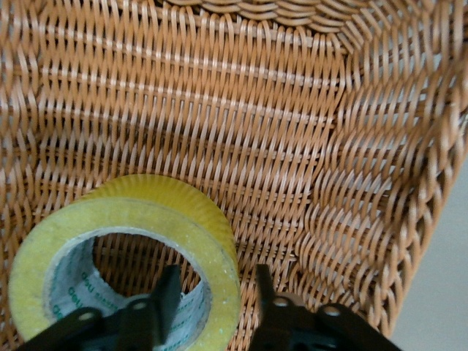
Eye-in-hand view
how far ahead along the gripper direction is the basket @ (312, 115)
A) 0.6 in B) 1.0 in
A

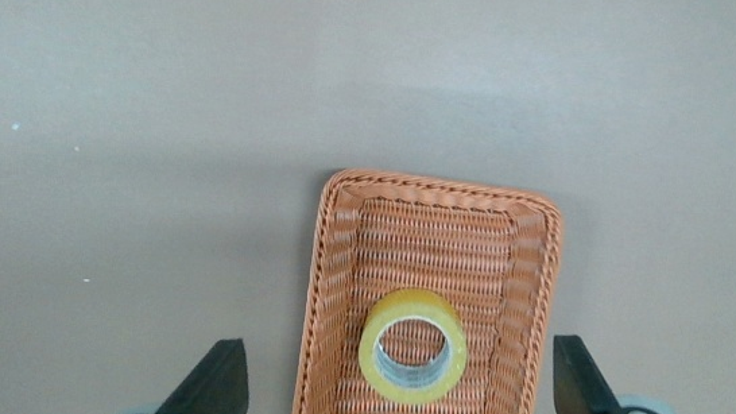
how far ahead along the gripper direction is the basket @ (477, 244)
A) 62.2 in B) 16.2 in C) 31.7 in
B

